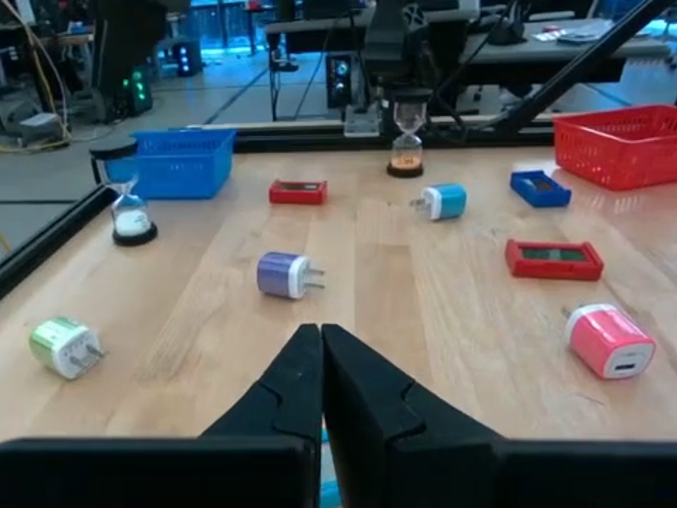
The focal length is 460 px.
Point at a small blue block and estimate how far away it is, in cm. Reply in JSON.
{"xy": [542, 191], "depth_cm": 46.2}
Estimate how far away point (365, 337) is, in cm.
31.6
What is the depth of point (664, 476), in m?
0.035
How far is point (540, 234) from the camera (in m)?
0.418
